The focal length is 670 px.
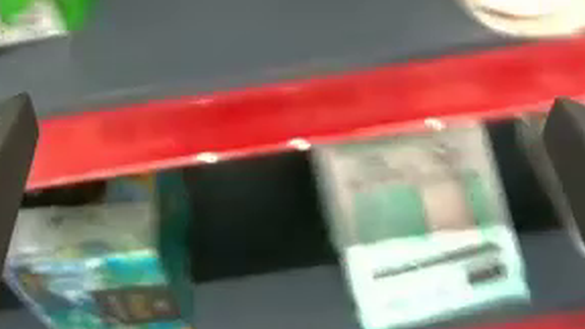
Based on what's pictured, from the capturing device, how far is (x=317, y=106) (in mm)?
376

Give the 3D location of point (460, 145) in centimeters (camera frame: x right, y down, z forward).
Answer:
(17.3, -1.9, 70.9)

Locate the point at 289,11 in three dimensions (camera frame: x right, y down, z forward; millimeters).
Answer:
(-3, -92, 399)

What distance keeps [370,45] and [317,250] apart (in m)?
0.401

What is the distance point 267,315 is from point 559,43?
0.429m

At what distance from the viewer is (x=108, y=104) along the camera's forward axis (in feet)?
1.180

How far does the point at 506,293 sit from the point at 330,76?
0.420 metres

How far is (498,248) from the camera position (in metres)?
0.698

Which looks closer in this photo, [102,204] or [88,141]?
[88,141]

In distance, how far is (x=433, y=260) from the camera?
0.687 m

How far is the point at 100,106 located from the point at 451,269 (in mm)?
445

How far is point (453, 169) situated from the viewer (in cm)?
69.8

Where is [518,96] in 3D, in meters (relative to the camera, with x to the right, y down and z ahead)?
(0.129, -0.039, 0.392)

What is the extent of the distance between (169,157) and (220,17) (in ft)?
0.298

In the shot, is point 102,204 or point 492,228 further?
point 492,228

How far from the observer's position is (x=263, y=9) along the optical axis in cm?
40.1

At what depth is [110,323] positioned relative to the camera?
0.630 m

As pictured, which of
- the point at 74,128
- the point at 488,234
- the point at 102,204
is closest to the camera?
the point at 74,128

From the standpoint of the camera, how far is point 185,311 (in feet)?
2.126

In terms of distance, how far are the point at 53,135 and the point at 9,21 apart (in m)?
0.072

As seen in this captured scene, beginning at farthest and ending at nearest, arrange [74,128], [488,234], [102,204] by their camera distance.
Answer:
[488,234] > [102,204] > [74,128]

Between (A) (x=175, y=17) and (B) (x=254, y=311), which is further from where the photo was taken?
(B) (x=254, y=311)

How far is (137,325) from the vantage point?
0.642m
